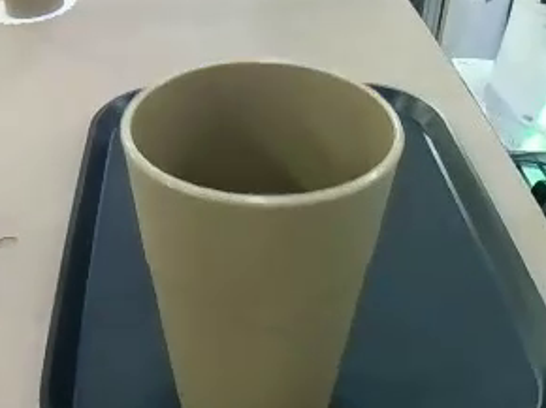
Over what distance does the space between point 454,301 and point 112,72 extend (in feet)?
1.168

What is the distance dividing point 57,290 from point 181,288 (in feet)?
0.539

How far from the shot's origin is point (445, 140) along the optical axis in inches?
19.18

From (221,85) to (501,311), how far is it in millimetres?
216

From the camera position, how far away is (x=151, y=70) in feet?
1.892

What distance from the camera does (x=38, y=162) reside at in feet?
1.527

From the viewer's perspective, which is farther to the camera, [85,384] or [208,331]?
[85,384]

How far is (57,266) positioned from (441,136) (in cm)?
28.5

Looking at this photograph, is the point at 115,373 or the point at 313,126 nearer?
the point at 313,126

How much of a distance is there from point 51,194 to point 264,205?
29.8cm

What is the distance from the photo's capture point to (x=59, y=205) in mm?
429

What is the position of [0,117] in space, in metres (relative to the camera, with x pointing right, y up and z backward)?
(-0.216, 0.073, -0.515)

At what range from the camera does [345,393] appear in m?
0.317

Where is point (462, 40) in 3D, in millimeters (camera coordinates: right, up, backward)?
(570, 513, -2009)

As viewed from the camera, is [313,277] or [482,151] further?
[482,151]

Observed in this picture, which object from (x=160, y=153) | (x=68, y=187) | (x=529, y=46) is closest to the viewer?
(x=160, y=153)

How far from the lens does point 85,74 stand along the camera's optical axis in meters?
0.570

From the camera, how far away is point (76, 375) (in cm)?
32.0

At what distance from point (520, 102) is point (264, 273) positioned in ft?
2.261

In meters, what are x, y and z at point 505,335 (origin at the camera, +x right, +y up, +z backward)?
(0.126, -0.070, -0.351)

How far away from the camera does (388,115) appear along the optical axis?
217mm

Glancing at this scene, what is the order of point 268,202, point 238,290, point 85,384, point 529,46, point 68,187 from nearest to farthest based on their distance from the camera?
point 268,202, point 238,290, point 85,384, point 68,187, point 529,46

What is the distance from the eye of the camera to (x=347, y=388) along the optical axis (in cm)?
32.0
